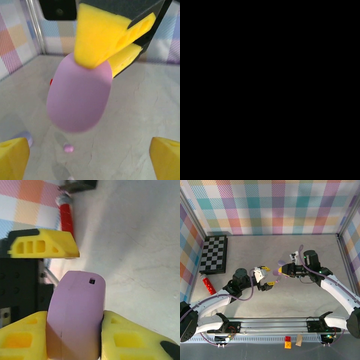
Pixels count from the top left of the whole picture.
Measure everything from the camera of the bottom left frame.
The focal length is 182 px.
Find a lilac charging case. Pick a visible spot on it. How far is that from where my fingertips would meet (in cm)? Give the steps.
Where the fingertips would meet: pixel (73, 322), depth ≈ 9.3 cm
Lilac charging case: pixel (79, 309), depth ≈ 7.9 cm
Forward = object depth - fingertip depth = 7.9 - 9.3 = -1.4 cm
Right of the fingertips ≈ 0.3 cm
Down from the fingertips ≈ -1.1 cm
Distance = √(forward² + right² + down²) = √((-1.4)² + 0.3² + (-1.1)²) = 1.8 cm
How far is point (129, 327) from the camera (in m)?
0.073
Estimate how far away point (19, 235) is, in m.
0.163
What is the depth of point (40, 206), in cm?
72.0
